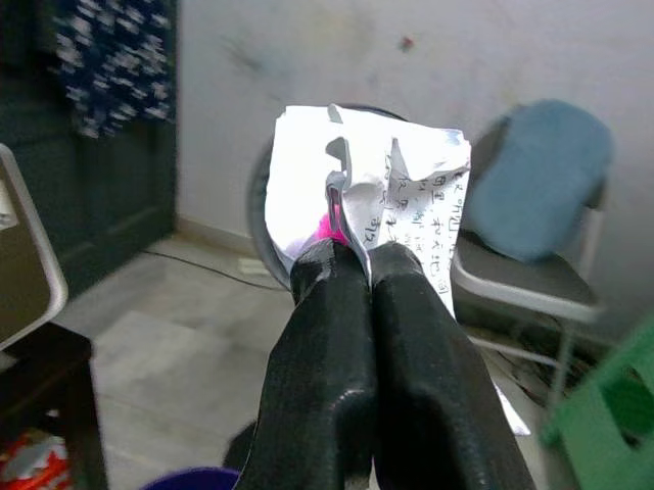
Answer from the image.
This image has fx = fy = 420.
Which of the surface at <166, 57> or the surface at <431, 183> is the shorter distance from the camera? Return JSON.
=> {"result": "surface at <431, 183>"}
How far from the camera would you say the surface at <209, 448> is in cm? Return JSON.
=> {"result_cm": 89.0}
Depth of the surface at <159, 461> from the viewer in cm? Return JSON.
=> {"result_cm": 85.6}
Estimate the true distance between the surface at <400, 258> and the surface at <209, 448>. In cm, please. Return JSON.
=> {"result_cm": 94.9}
I need to know: is the surface at <135, 110> over 200 cm from the camera? Return JSON.
=> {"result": false}
Distance of the surface at <550, 190> from the lens in cm? Return JSON.
=> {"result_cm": 103.4}
Need depth of the surface at <400, 258> from the camera. In cm, please. Return JSON.
=> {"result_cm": 9.1}
